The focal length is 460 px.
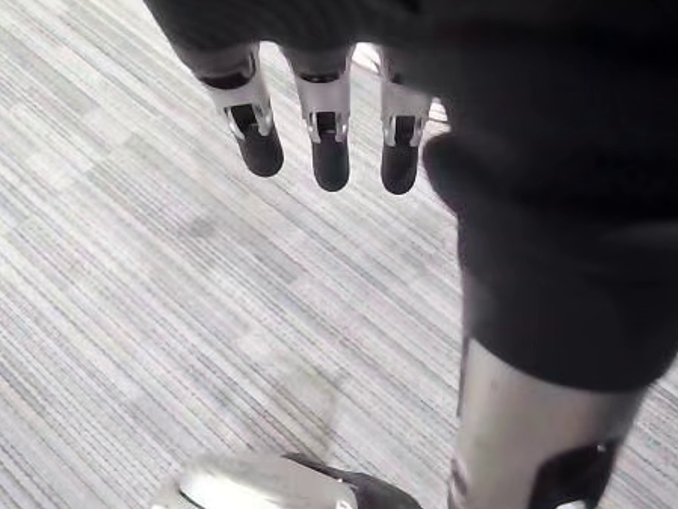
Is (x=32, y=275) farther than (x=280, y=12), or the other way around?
(x=32, y=275)

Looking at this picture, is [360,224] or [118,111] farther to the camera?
[118,111]

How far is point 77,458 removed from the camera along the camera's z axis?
0.55 metres

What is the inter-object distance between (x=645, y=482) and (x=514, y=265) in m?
0.59

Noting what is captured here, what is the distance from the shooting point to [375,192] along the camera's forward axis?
0.69 meters

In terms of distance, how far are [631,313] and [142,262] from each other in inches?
26.15

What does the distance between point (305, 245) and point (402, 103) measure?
51.2 cm

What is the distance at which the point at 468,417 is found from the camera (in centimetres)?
9.4

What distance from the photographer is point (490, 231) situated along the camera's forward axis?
71 mm

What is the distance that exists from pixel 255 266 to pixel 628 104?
0.61 meters

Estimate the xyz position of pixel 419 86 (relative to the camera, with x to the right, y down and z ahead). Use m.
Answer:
(0.013, -0.026, 0.074)

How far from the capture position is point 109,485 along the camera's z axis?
53.4cm

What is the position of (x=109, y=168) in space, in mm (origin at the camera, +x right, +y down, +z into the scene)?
(-332, -124, 725)

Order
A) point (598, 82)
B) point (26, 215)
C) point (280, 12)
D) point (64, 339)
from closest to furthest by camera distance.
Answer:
point (598, 82) < point (280, 12) < point (64, 339) < point (26, 215)

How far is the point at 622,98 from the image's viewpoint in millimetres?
54

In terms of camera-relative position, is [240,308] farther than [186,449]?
Yes

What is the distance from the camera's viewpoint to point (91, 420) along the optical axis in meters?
0.57

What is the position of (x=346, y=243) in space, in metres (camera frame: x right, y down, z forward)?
(0.013, -0.015, 0.654)

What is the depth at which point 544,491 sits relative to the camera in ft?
0.30

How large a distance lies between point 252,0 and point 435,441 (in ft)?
1.76

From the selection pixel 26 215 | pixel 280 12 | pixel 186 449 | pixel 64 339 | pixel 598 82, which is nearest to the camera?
pixel 598 82

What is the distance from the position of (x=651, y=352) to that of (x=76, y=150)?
2.684ft

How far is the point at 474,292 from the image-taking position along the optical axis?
8.0 cm
